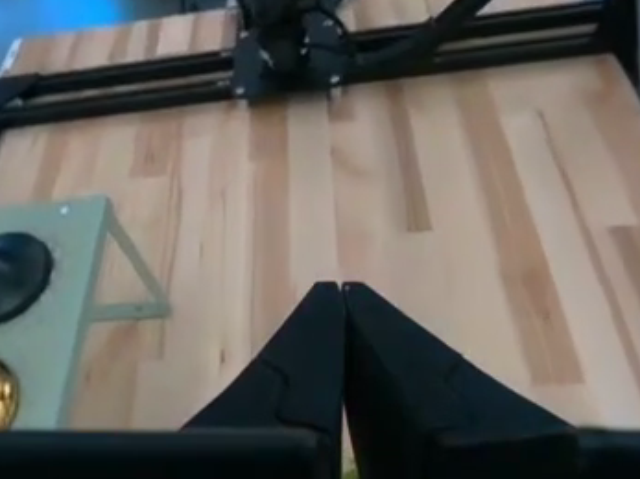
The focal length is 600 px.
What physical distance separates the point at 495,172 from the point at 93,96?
1.591 ft

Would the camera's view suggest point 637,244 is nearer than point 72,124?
Yes

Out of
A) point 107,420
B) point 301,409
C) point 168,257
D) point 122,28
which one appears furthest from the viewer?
point 122,28

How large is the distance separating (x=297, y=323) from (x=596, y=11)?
73.2 centimetres

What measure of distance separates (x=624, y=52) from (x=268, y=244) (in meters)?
0.441

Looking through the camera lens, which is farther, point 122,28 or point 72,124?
point 122,28

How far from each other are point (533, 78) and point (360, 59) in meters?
0.192

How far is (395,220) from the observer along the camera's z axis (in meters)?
0.570

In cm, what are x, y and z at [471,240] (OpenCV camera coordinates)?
(13.6, 0.0, 54.8)

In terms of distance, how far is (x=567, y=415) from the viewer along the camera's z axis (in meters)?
0.449

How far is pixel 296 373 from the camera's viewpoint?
71mm

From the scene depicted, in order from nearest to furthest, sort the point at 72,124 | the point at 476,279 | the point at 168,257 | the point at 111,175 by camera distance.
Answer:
the point at 476,279, the point at 168,257, the point at 111,175, the point at 72,124

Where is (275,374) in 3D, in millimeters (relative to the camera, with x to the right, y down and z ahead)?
(-5, 16, 70)

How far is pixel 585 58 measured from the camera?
672 mm

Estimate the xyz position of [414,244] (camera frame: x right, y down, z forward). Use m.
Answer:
(0.085, 0.004, 0.552)

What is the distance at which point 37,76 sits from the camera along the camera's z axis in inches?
29.23

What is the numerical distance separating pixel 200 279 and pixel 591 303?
33.7cm

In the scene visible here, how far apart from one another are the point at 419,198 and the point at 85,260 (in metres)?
0.323

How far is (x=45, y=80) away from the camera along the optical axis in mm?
745

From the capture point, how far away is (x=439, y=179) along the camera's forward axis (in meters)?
0.594

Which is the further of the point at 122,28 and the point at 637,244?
the point at 122,28

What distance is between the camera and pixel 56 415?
0.327 metres

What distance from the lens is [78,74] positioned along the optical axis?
2.434 feet
